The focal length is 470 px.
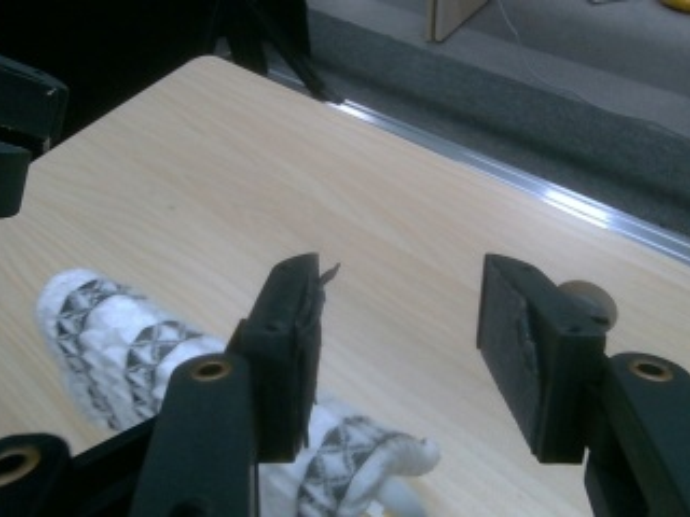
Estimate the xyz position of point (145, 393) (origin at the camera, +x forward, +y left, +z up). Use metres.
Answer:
(0.159, 0.067, -0.045)

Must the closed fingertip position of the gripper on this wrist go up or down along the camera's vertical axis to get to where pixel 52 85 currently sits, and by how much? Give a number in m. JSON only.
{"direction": "up", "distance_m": 0.071}

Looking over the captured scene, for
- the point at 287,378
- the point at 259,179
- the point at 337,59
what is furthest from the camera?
the point at 337,59

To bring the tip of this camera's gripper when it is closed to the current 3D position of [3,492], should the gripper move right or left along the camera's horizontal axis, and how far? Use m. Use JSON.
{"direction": "left", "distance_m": 0.048}

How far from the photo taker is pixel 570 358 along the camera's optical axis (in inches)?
2.75

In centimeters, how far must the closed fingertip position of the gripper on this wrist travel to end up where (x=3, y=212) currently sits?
11.8

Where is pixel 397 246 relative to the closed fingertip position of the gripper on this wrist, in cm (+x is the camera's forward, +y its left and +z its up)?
(29.6, -3.4, 1.7)

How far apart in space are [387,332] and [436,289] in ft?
0.182

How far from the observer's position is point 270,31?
141.5cm

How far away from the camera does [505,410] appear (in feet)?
1.046

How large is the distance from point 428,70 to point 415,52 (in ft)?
0.354

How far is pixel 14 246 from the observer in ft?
1.475

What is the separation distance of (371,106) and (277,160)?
3.598 feet

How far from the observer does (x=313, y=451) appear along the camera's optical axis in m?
0.128

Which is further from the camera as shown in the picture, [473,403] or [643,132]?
[643,132]

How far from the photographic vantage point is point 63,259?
435mm

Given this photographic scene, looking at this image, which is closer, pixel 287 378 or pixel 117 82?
pixel 287 378

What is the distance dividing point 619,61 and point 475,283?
1.524m

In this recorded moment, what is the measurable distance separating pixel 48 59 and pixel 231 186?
0.886 m

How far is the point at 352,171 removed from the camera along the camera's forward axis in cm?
46.5

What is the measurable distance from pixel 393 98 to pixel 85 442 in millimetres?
1382

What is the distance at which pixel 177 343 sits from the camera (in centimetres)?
15.3

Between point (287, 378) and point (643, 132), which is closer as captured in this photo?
point (287, 378)

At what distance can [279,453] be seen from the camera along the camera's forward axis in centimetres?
7.6

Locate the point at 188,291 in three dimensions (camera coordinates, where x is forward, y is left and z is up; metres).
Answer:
(0.401, 0.132, -0.028)

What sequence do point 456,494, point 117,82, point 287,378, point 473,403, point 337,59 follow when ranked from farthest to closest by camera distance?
point 337,59 → point 117,82 → point 473,403 → point 456,494 → point 287,378

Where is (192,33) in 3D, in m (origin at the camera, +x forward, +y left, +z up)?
(1.372, 0.443, 0.658)
